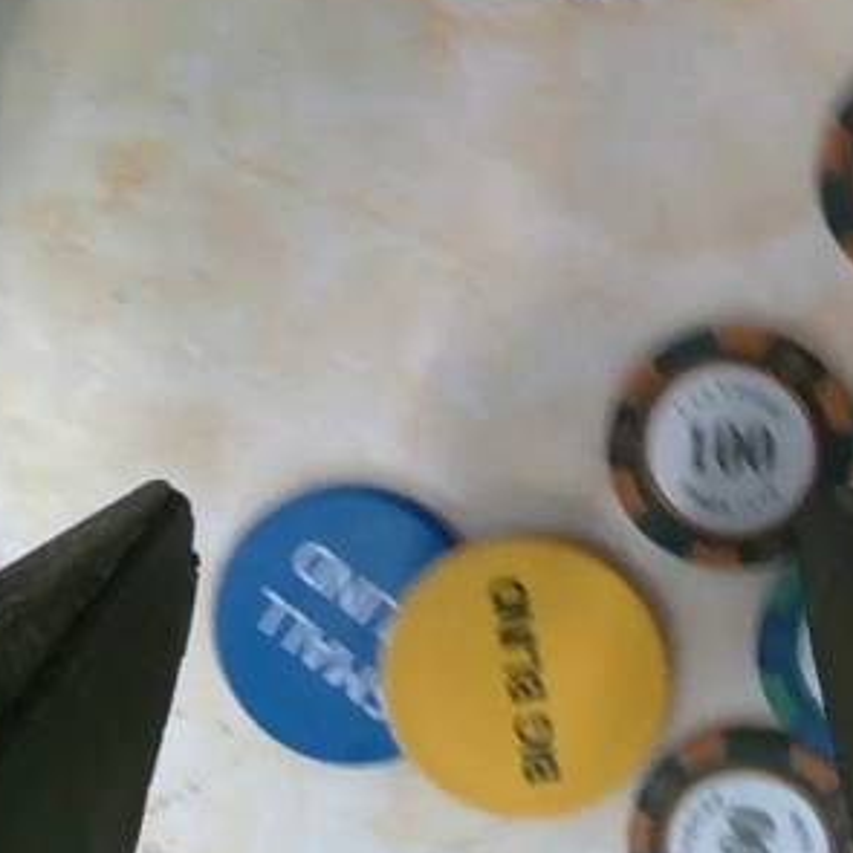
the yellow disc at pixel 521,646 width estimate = 5 cm.
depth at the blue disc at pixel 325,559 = 21 cm.
